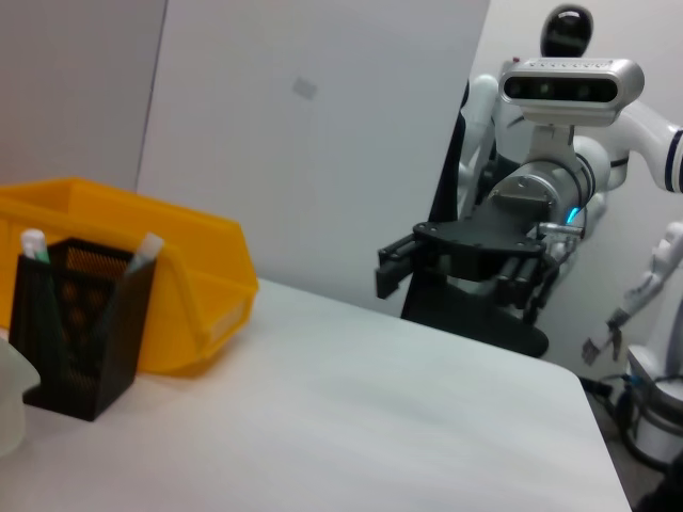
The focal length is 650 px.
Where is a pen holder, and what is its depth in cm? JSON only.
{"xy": [79, 309], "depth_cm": 44.6}
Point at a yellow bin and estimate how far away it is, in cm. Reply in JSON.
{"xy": [205, 288], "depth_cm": 64.2}
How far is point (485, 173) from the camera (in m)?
2.43
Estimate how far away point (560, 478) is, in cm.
54.1
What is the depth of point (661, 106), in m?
2.45
